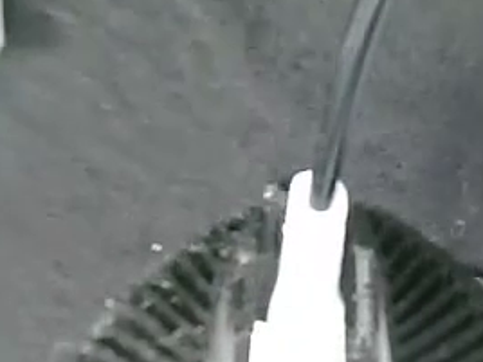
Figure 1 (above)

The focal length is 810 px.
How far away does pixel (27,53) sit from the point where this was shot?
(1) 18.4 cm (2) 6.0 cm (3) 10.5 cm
(1) 18.4 cm

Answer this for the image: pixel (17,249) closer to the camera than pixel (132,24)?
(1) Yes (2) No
(2) No

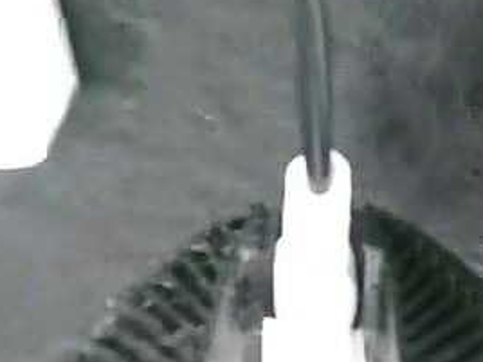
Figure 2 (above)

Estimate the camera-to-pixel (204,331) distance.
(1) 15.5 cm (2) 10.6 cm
(2) 10.6 cm

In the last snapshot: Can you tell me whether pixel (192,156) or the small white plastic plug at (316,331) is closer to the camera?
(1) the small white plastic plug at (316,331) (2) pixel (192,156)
(1) the small white plastic plug at (316,331)

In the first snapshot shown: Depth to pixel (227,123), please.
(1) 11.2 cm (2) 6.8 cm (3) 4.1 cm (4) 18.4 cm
(4) 18.4 cm

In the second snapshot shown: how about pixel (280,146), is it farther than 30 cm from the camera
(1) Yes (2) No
(2) No

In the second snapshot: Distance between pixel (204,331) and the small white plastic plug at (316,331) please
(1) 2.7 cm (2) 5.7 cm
(1) 2.7 cm

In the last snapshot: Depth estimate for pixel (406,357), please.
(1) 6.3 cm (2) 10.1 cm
(2) 10.1 cm

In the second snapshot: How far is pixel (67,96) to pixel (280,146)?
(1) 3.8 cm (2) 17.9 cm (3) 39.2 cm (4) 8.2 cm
(1) 3.8 cm

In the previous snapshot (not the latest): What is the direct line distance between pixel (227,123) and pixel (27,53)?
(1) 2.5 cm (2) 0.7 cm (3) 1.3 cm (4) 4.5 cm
(4) 4.5 cm

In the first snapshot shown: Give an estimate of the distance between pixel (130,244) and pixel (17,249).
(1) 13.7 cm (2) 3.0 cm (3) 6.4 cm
(2) 3.0 cm

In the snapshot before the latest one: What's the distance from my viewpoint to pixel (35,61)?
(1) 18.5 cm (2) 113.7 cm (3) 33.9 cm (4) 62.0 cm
(1) 18.5 cm

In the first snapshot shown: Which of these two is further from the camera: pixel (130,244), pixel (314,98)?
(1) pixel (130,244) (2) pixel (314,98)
(1) pixel (130,244)

